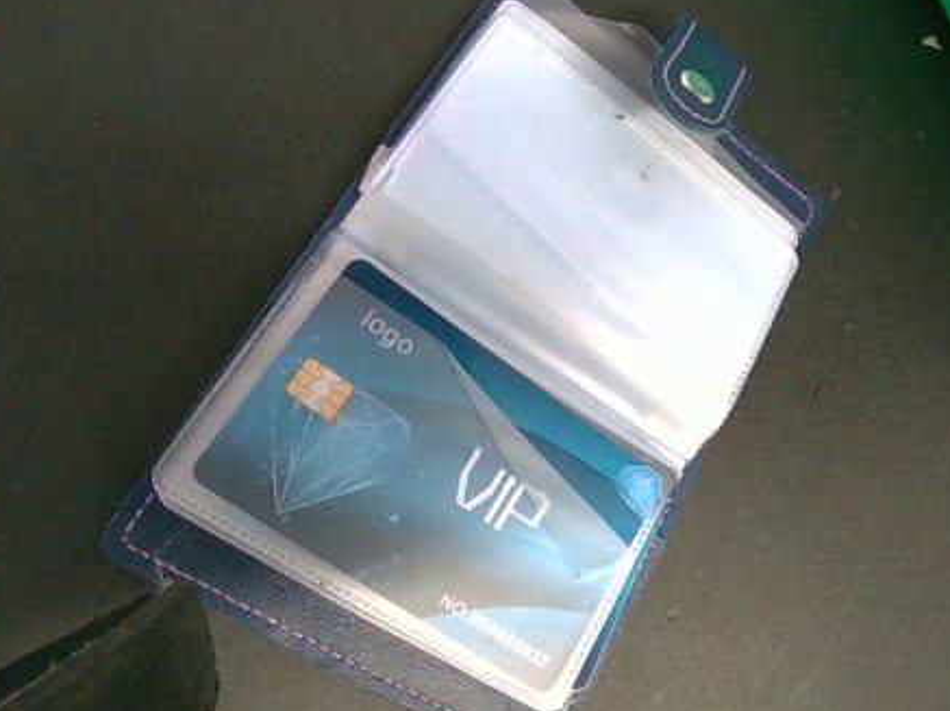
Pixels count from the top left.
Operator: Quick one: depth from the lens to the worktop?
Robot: It's 6.9 in away.
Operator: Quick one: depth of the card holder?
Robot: It's 7.5 in away.
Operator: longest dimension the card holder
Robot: I'd guess 6.3 in.
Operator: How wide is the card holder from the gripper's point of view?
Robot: 3.9 in or so.
